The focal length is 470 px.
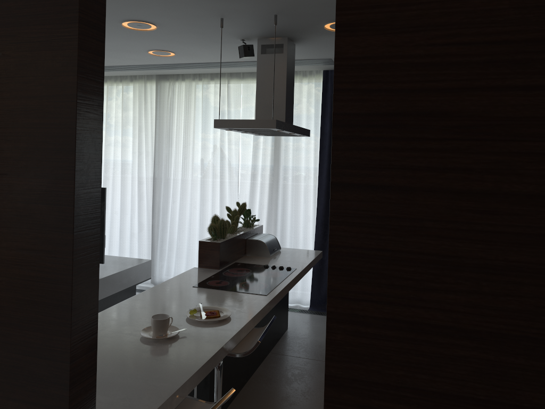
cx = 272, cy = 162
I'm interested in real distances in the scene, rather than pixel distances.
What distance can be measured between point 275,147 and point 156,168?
1.53 metres

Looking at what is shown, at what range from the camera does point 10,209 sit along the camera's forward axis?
1.26 m

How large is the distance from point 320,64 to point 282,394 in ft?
9.70

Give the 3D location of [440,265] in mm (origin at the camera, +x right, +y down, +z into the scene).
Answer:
(336, 206, 942)

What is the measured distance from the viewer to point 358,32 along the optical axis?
3.24 ft

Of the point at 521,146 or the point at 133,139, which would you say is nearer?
the point at 521,146

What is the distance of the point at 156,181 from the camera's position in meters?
5.65

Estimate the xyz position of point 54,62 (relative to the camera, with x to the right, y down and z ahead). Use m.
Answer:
(-0.56, -0.26, 1.21)

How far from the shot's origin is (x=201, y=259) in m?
3.56

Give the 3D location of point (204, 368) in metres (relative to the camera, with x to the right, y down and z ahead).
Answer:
(-0.28, 0.84, 1.92)

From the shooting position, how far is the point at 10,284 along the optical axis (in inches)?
49.5

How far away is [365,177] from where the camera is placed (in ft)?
3.23

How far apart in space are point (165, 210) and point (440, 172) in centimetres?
496

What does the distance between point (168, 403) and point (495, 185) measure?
52.9 inches

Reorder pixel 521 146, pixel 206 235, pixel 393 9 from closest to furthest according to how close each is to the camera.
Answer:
pixel 521 146 < pixel 393 9 < pixel 206 235

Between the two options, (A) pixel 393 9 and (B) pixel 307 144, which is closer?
(A) pixel 393 9

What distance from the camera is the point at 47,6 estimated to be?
1221 mm

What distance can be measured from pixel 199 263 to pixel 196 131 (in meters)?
2.27

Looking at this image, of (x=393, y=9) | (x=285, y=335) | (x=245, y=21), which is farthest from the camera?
(x=285, y=335)

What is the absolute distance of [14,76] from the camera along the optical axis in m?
1.25

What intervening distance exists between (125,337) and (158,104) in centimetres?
386

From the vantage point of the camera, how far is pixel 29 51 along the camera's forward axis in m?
1.24

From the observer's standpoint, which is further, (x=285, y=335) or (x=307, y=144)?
(x=307, y=144)
